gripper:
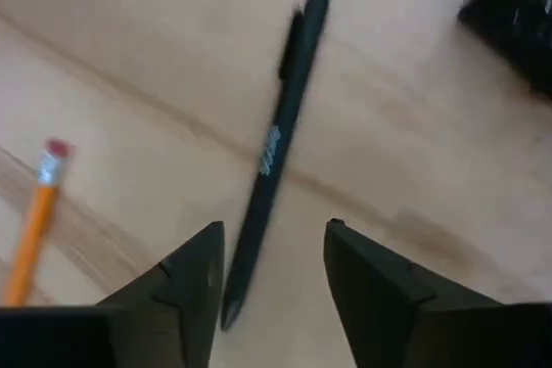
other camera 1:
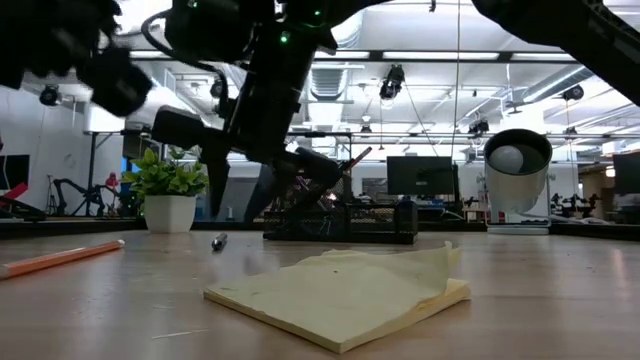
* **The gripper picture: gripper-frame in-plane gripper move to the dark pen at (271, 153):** left: 0 cm, up: 2 cm
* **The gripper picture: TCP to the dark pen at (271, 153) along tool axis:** 4 cm
